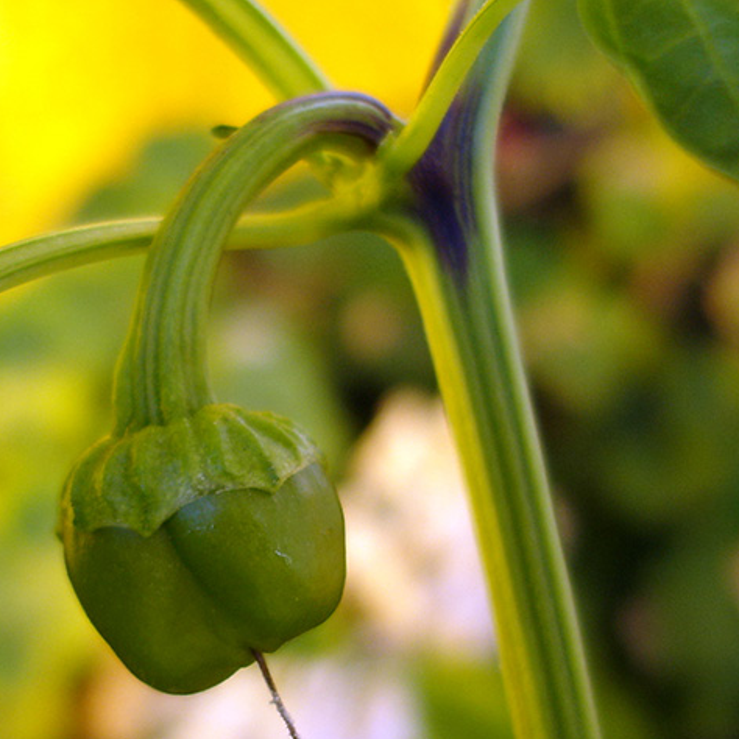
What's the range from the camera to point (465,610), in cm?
39.2
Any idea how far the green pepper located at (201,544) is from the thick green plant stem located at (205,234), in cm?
2.5
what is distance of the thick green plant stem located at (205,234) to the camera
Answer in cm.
15.3
